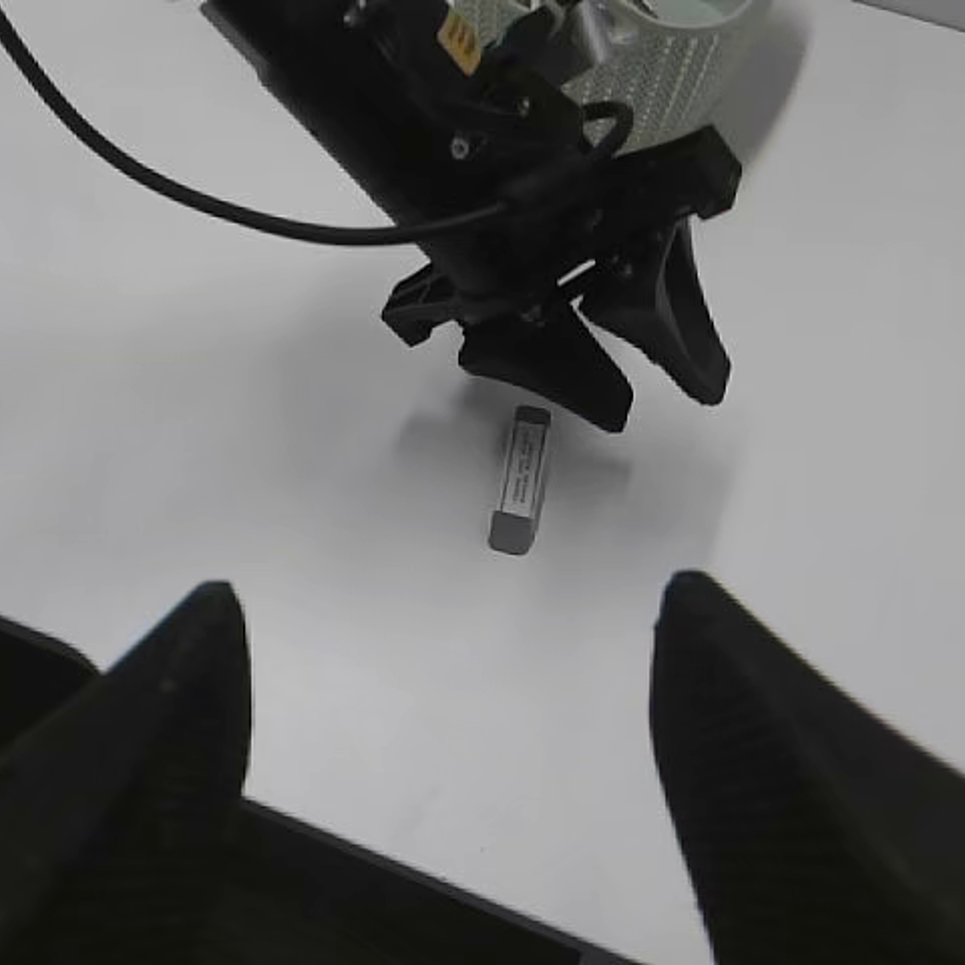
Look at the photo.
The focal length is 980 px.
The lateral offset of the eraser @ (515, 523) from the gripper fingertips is 0.026m right.
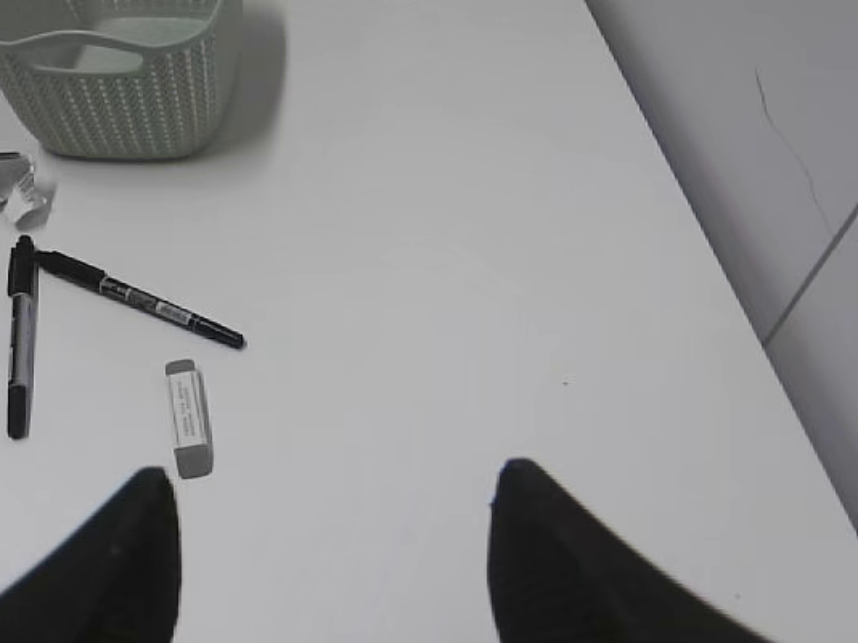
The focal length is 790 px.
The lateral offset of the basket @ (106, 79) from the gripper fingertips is 0.128m left.
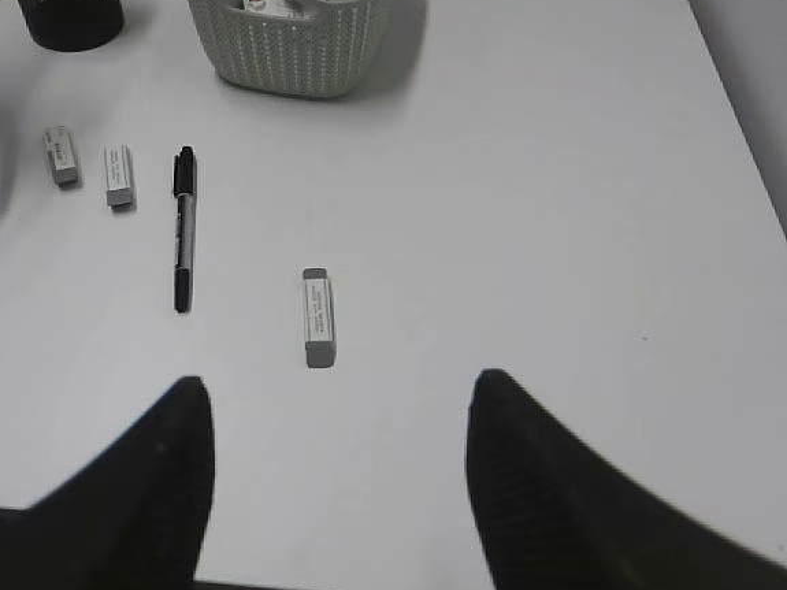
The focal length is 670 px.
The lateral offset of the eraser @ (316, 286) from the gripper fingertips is 0.013m left.
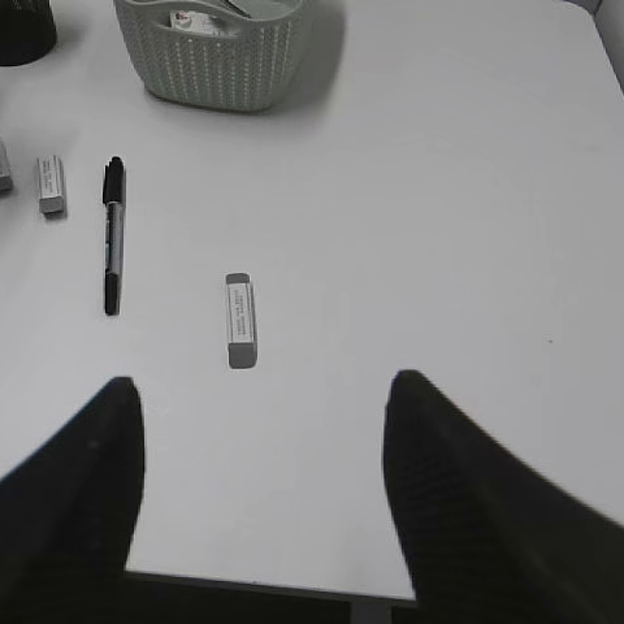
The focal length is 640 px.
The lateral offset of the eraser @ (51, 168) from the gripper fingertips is 0.151m left.
